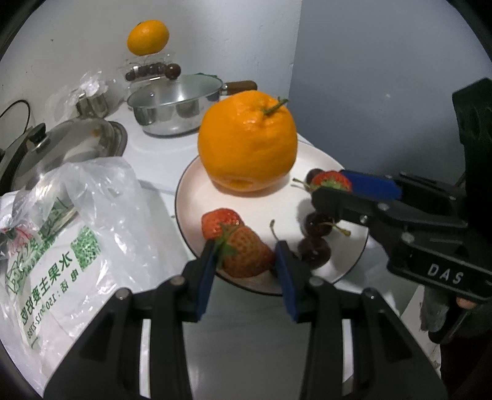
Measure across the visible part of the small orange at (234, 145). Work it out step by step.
True size ≈ 8.5 cm
Edge pixels: (200, 157), (295, 126)
Size in the image = √((295 − 200)² + (157 − 126)²) = 100 px
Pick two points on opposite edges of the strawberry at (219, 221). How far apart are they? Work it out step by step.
True size ≈ 3.0 cm
Edge pixels: (202, 230), (237, 213)
Size in the image = √((237 − 202)² + (230 − 213)²) = 39 px
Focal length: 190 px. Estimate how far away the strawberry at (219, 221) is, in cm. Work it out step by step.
Distance = focal length × true size ÷ size in the image = 190 × 3.0 ÷ 39 = 14.6 cm
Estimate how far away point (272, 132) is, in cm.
13.3
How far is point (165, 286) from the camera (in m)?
0.07
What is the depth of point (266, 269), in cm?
11.2
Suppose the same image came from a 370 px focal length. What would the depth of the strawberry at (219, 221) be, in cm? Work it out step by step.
Distance = focal length × true size ÷ size in the image = 370 × 3.0 ÷ 39 = 28.5 cm
